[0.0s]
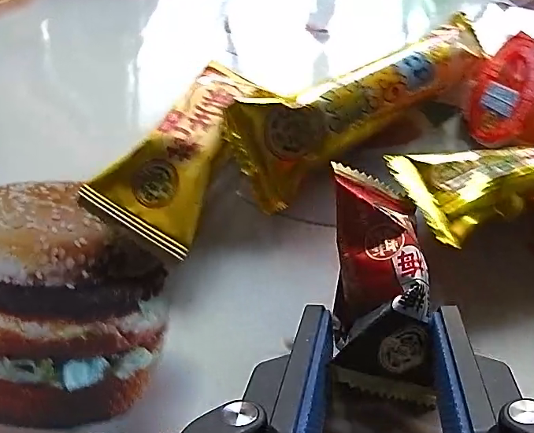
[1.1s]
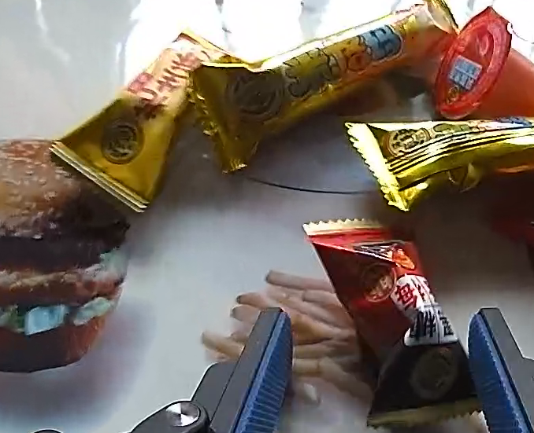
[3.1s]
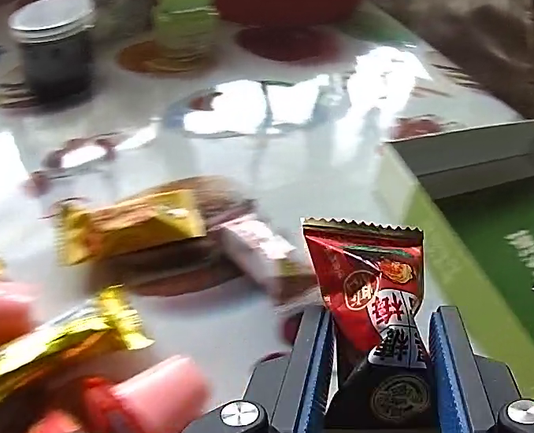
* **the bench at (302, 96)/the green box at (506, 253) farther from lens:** bench
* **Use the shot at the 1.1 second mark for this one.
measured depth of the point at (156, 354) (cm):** 12.9
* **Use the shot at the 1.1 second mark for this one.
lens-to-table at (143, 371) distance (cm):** 12.6
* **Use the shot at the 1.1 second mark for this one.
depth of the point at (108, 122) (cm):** 14.7
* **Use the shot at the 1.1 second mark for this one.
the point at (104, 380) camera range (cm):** 12.4
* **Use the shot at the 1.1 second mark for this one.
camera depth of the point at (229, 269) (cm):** 14.3
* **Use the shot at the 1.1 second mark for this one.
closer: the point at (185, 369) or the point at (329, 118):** point at (185, 369)
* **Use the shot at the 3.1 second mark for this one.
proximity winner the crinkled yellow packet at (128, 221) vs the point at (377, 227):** point at (377, 227)
